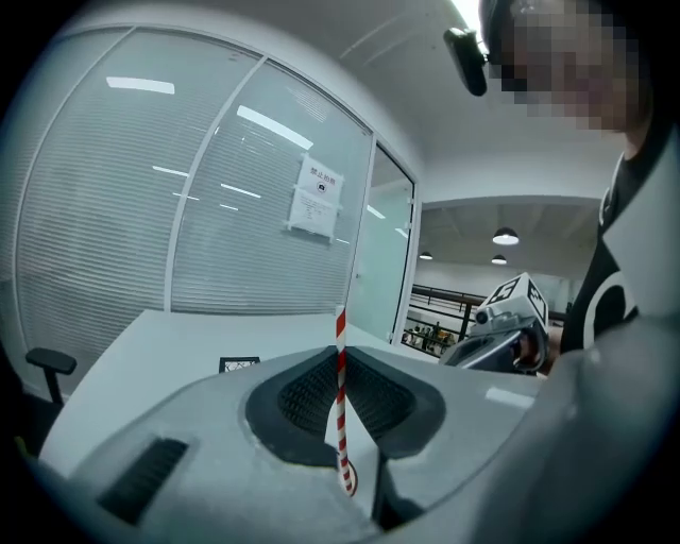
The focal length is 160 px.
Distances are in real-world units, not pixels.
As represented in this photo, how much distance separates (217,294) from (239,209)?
0.43 m

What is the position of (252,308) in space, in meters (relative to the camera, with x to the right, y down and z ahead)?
(-0.478, 0.205, 0.788)

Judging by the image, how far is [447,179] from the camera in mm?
1733

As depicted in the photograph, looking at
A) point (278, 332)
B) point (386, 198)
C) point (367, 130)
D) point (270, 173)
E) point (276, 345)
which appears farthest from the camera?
point (386, 198)

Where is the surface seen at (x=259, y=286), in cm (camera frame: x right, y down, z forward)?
(-43.7, 8.5, 80.7)

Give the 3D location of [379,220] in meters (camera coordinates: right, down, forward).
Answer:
(0.404, -0.525, 1.608)

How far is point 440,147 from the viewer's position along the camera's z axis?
182.1 cm

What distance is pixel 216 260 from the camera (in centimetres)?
65.4

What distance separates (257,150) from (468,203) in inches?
90.12

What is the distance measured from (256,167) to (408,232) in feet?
5.78

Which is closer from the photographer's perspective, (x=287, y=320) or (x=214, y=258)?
(x=214, y=258)

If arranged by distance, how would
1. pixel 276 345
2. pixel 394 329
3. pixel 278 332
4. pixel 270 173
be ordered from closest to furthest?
1. pixel 276 345
2. pixel 278 332
3. pixel 270 173
4. pixel 394 329

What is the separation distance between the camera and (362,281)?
5.109 feet

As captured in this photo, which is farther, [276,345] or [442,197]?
[442,197]

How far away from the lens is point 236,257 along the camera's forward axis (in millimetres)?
715

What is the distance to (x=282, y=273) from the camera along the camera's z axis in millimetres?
884

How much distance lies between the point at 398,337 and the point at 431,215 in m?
3.46

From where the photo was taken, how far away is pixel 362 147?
1178 mm

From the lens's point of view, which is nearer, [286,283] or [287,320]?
[287,320]

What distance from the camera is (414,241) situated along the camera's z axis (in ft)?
6.24

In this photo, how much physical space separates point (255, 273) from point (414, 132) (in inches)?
105.99

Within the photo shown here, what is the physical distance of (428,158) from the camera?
1948 millimetres

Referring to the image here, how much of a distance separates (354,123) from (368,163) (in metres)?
0.38
